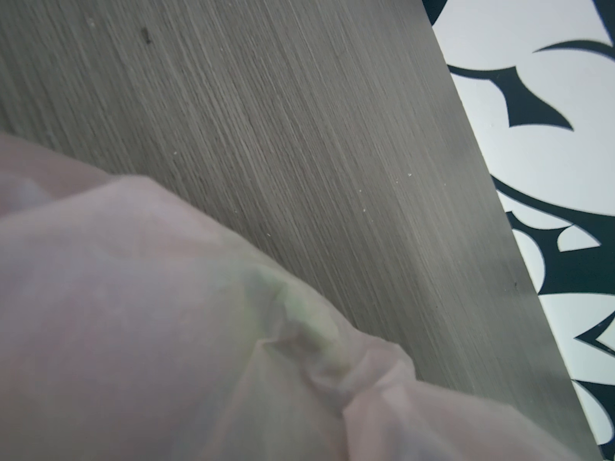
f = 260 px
Question: What's the camera depth reading for the spot at pixel (501, 327)?
Answer: Approximately 26.7 cm.

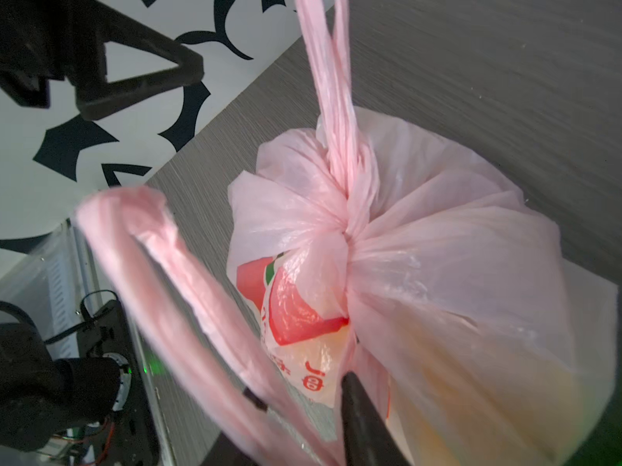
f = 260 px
Question: What's the camera depth reading for the spot at pixel (90, 317)?
Answer: Approximately 34.6 cm.

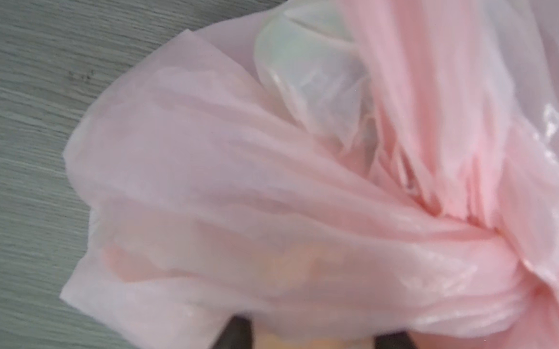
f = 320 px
Question: What's the camera depth reading for the spot at pixel (58, 321)?
Answer: Approximately 22.6 cm.

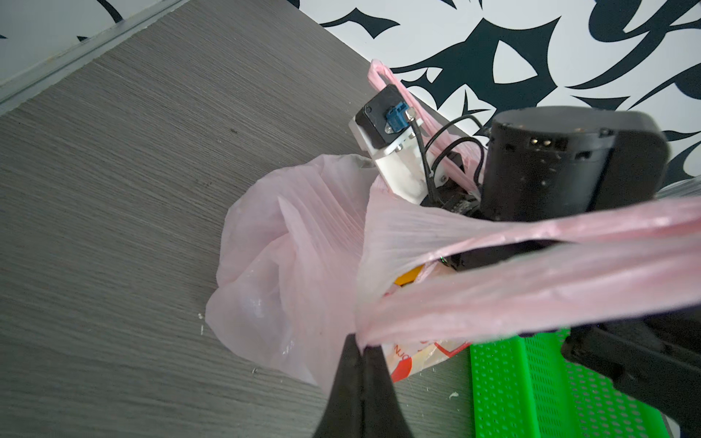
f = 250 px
Question: What's the camera depth reading for the spot at pixel (213, 62)?
Answer: Approximately 33.9 cm.

